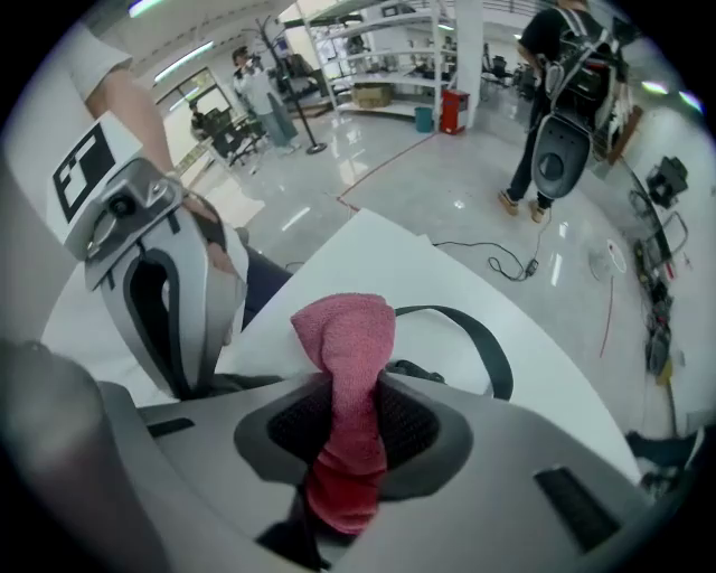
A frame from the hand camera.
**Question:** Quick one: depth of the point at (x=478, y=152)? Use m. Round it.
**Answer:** 1.29 metres

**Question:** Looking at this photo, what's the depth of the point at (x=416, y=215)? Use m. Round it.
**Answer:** 1.14 metres

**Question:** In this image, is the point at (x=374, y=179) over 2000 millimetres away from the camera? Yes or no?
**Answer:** no

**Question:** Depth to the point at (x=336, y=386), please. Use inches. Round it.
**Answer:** 3 inches

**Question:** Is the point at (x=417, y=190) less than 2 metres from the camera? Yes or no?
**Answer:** yes

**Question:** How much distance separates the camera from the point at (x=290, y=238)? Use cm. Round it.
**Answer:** 133 centimetres

